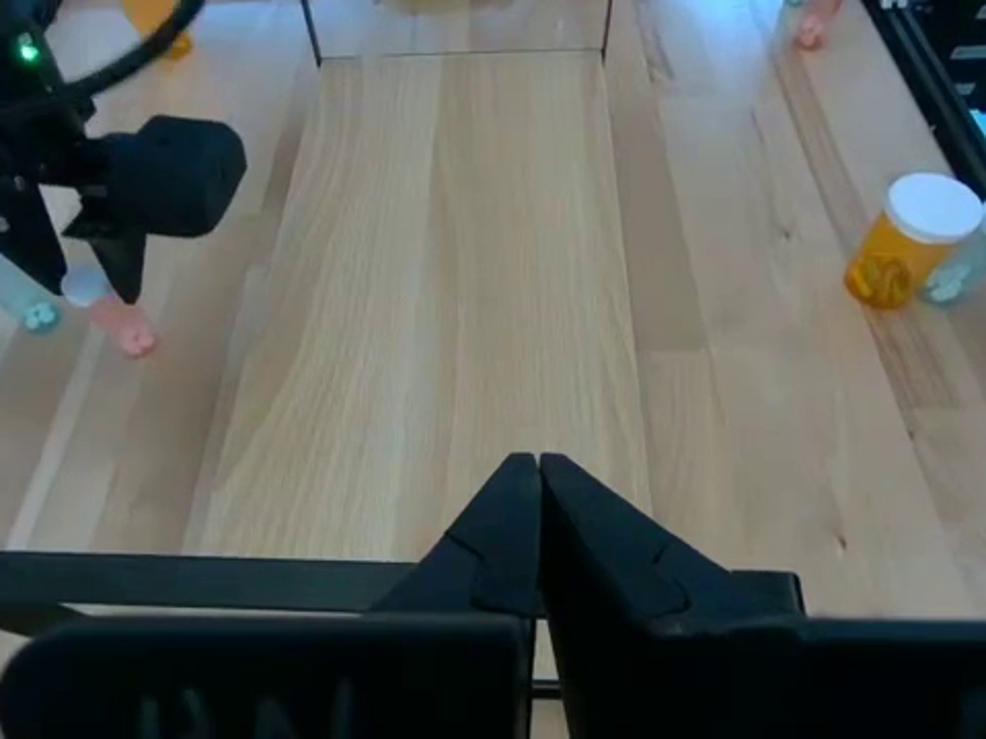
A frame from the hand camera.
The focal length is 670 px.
Compared with panning right, does panning the camera left carry more or less chance of the orange bottle seen at (931,216) blocking the middle of the view? Less
If a scanner moves across this frame right to left, which of the pink bottle seen at (87,290) or the orange bottle seen at (931,216) gets scanned earlier? The orange bottle
If I rotate the picture 270 degrees clockwise, is the gripper above or below the pink bottle seen at (87,290)? Above
